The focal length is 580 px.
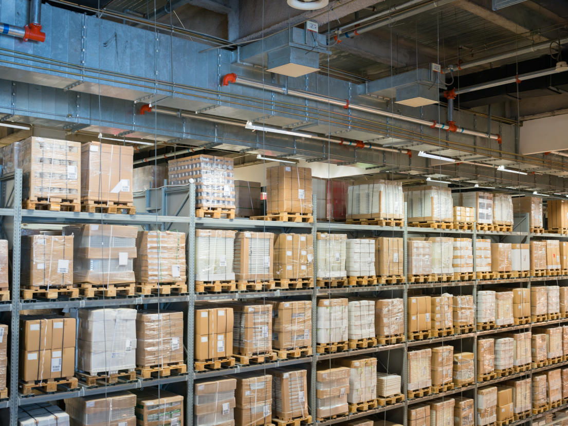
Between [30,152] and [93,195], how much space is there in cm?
86

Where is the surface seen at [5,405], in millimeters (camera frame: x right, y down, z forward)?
(-3009, 2086, 6314)

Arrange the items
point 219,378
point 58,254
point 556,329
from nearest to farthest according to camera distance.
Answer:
point 58,254 → point 219,378 → point 556,329

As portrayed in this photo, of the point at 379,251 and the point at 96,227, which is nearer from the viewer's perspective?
the point at 96,227

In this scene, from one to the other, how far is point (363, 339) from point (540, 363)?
20.4ft

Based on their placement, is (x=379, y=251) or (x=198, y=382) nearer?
(x=198, y=382)

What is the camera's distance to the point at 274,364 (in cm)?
862

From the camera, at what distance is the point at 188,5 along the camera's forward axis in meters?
9.71

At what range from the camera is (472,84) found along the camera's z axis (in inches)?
456

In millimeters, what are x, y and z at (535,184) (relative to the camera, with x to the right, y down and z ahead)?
(6906, -775, 15728)

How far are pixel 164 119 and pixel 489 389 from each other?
877 centimetres

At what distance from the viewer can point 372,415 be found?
36.3 feet

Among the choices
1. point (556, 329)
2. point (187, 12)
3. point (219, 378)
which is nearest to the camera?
point (219, 378)

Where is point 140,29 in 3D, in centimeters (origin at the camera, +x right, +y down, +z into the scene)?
(-186, -239, 755)

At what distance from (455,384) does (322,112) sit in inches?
250

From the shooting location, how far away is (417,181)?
16.7 m

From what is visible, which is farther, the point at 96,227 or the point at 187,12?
the point at 187,12

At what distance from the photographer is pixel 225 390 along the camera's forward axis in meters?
8.00

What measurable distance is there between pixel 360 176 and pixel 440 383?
558 centimetres

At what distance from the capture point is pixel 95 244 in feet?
23.6

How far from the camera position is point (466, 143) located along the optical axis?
12212 mm

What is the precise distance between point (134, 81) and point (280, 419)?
5337 mm

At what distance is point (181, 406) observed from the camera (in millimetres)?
7592
